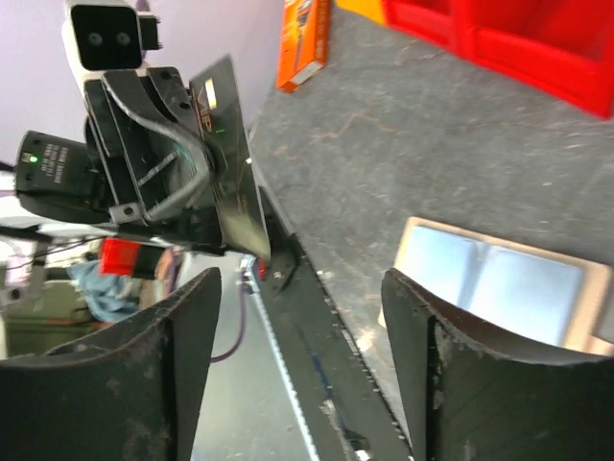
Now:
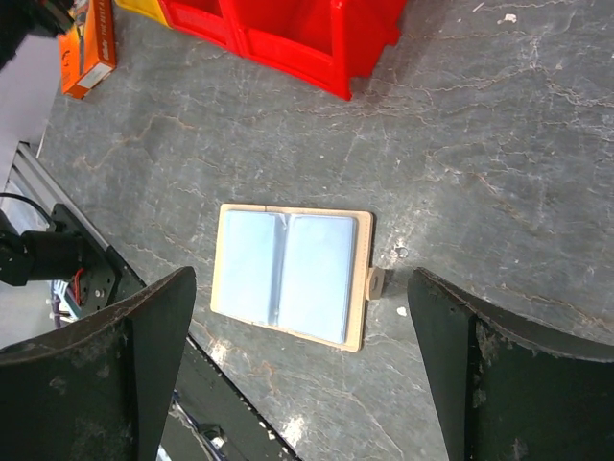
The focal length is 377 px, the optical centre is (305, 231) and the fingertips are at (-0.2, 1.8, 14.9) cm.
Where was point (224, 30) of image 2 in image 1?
[448, 29]
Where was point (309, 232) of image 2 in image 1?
[513, 270]
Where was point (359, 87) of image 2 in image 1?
out of view
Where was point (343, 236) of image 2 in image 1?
[562, 285]
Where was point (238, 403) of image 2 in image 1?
[390, 427]
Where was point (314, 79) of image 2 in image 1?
[555, 88]
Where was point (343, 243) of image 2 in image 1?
[560, 295]
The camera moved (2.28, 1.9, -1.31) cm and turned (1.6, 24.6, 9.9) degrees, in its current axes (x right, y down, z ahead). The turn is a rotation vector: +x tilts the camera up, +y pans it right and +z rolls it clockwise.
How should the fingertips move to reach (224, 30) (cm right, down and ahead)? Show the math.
Match in image 1: (448, 29)
Lens distortion: small, but there's too little parallax to triangulate reliably
Depth by eye ~ 31.9 cm
Right of the camera ~ -7.0 cm
Down from the camera ~ -17.2 cm
From the fingertips = (right, down, depth) - fingertips = (-7.0, -17.2, 31.9) - (-0.2, 1.8, 14.9) = (-6.8, -19.0, 17.0) cm
Between the fingers? no
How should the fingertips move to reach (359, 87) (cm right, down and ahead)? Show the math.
Match in image 1: out of view, so can't triangulate
Depth by eye ~ 29.3 cm
Right of the camera = (x - centre x) * depth / focal length = (359 - 305) * 29.3 / 377 = 4.2 cm
Down from the camera = (y - centre y) * depth / focal length = (87 - 231) * 29.3 / 377 = -11.2 cm
From the fingertips = (right, down, depth) - fingertips = (4.2, -11.2, 29.3) - (-0.2, 1.8, 14.9) = (4.4, -13.0, 14.4) cm
Between the fingers? no
